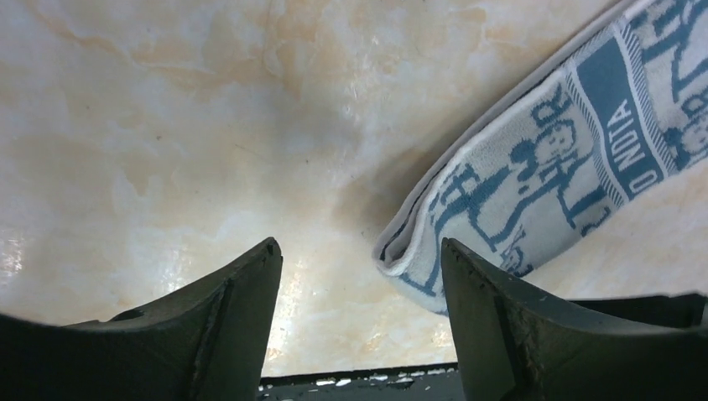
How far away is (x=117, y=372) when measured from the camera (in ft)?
0.173

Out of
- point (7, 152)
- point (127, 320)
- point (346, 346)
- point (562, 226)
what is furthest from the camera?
point (346, 346)

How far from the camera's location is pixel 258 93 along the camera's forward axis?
150 mm

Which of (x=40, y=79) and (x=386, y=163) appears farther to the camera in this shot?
(x=386, y=163)

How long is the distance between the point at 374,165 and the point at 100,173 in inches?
4.72

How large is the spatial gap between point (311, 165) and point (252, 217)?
39 mm

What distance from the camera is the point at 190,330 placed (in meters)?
0.071

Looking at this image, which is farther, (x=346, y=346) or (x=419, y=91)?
(x=346, y=346)

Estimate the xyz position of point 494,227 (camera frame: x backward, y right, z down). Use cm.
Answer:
(-21.4, 8.4, 1.6)

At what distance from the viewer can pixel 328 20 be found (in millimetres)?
143

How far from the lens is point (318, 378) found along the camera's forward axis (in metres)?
0.269

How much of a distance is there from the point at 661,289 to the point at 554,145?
0.329 metres

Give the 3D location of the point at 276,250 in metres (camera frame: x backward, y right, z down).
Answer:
(-0.141, -0.030, 0.019)

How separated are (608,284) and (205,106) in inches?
15.10

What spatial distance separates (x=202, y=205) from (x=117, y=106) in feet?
0.174

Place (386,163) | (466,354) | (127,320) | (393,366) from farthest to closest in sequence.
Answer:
(393,366)
(386,163)
(466,354)
(127,320)

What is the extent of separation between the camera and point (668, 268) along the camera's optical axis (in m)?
0.368

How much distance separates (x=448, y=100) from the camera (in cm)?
17.9

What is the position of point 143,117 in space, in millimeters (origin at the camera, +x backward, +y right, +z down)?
(-141, -82, -32)

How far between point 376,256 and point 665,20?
0.625ft

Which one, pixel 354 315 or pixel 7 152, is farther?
pixel 354 315

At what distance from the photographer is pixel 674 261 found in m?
0.364

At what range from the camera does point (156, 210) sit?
162 millimetres
